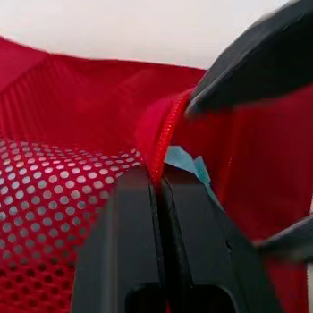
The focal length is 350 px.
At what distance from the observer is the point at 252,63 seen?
109 mm

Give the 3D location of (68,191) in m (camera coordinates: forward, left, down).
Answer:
(0.109, 0.028, 0.011)

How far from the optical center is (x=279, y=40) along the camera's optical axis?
0.11 meters

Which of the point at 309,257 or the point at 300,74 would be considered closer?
the point at 309,257

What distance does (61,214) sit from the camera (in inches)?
4.18

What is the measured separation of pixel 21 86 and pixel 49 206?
0.331 feet

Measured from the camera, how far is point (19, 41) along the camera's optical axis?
0.21 meters

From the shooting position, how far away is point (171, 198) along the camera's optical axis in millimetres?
75

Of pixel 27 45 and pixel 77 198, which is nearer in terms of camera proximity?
pixel 77 198

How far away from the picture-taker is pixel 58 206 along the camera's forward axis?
10.7 centimetres

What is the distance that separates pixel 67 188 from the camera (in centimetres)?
11.0

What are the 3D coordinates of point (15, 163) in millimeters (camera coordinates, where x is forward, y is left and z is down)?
(119, 49, 2)

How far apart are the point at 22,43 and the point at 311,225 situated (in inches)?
7.70

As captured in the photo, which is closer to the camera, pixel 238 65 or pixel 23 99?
pixel 238 65

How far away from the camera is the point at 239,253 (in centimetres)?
6.6

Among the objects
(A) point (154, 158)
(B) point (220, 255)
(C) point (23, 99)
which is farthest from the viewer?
(C) point (23, 99)

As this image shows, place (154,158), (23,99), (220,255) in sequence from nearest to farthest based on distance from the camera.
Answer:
(220,255) < (154,158) < (23,99)

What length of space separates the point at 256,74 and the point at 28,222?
0.276 ft

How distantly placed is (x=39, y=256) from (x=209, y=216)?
57 mm

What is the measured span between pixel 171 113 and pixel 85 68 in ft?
0.38

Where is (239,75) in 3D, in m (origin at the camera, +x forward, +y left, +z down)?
(0.110, -0.025, -0.025)

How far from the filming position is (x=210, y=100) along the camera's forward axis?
0.358 ft

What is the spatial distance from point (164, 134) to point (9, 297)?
0.207 feet
